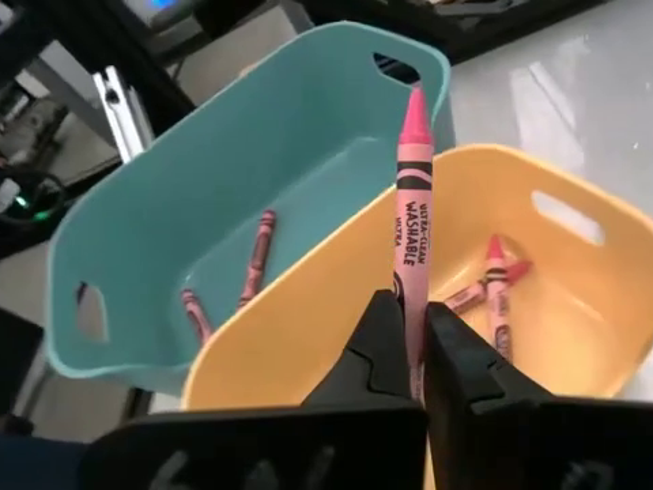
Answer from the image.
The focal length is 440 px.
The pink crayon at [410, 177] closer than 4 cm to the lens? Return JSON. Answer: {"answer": false}
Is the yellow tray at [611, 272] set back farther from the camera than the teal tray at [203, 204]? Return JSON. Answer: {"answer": false}
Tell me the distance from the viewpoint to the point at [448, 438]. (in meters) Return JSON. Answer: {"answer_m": 0.072}
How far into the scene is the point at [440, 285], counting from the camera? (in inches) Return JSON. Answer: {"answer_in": 7.9}
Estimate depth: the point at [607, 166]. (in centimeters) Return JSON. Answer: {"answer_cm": 21.2}
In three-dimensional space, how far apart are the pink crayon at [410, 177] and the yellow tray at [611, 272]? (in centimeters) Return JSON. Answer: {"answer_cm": 9.3}
